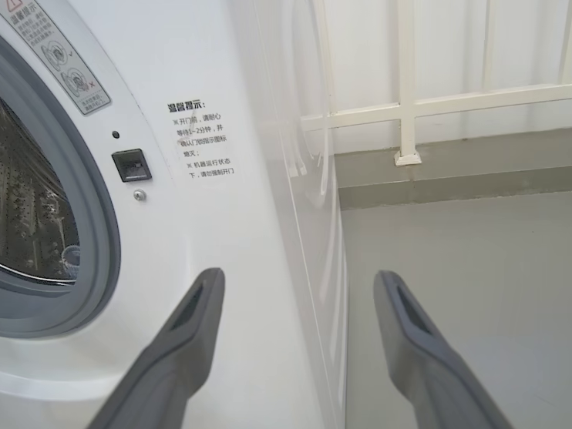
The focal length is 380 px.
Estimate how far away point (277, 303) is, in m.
0.272
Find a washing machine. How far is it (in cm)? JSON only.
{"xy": [59, 90], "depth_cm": 22.9}
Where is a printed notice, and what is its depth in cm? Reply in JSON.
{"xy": [203, 146], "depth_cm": 21.5}
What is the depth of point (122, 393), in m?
0.065
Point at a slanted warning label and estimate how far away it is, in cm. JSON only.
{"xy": [11, 1], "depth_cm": 20.3}
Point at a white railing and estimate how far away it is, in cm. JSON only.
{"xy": [354, 115], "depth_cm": 95.4}
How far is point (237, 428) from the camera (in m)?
0.374
